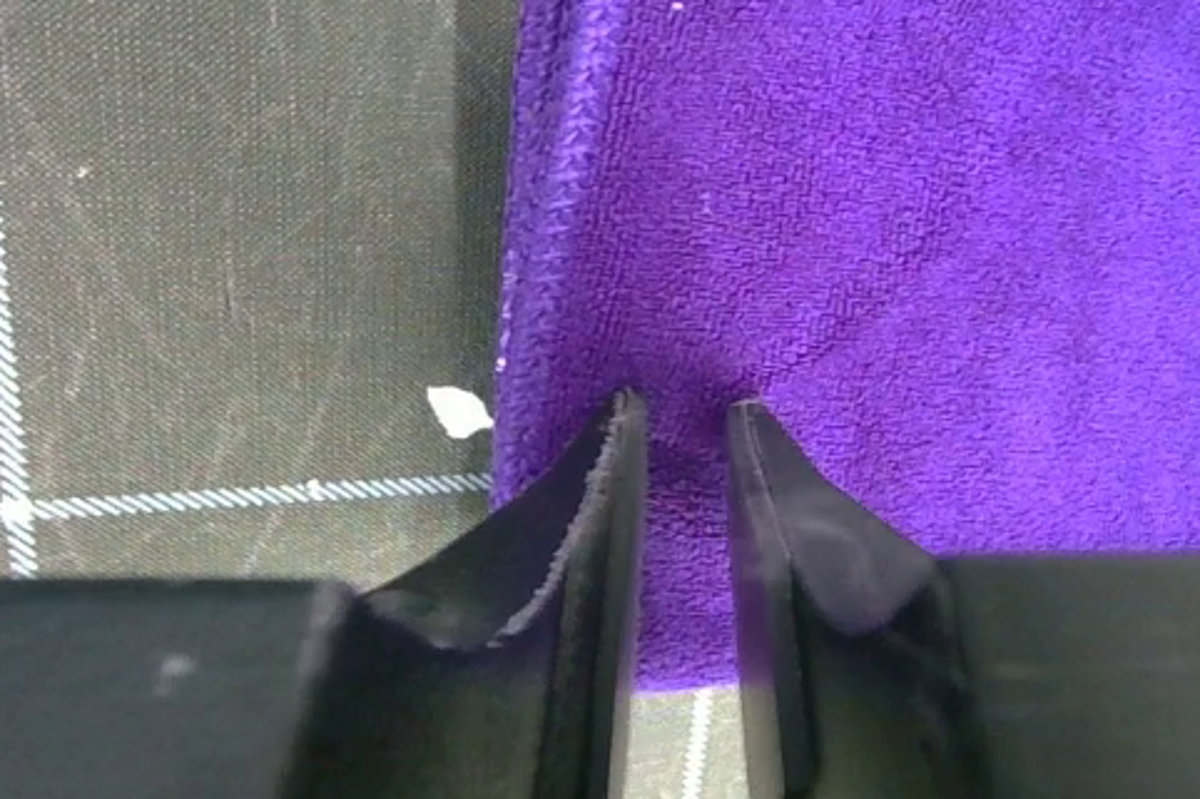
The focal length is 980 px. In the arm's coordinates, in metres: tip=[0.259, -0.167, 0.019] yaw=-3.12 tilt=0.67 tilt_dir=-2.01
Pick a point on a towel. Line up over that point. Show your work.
Towel: pixel (1009, 95)
Spot straight below the gripper: (682, 426)
Gap right in the picture: about 0.049 m
Gap up in the picture: about 0.049 m
Picture right, in the arm's axes = (cos(yaw), sin(yaw)) = (cos(-3.12), sin(-3.12)) = (-1.000, -0.022)
Picture up, in the arm's axes = (-sin(yaw), cos(yaw)) = (0.022, -1.000)
Move = gap right * picture right + gap up * picture up = 0.049 * (-1.000, -0.022) + 0.049 * (0.022, -1.000) = (-0.048, -0.050) m
New position = tip + move = (0.259, -0.167) + (-0.048, -0.050) = (0.211, -0.217) m
Distance to move = sqrt((-0.048)^2 + (-0.050)^2) = 0.069 m
Already lined up (within 0.02 m)? 0.069 >= 0.02, so no
